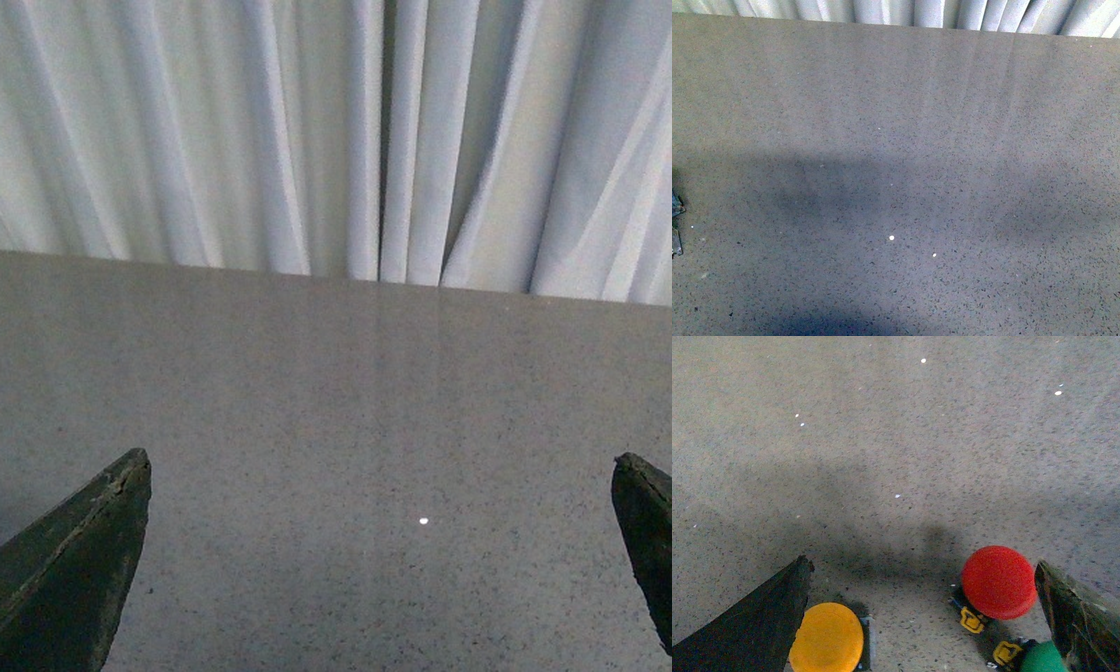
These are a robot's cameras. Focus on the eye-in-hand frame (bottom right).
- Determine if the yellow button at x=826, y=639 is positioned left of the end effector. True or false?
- True.
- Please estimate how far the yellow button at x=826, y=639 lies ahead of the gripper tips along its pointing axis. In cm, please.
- 0.8 cm.
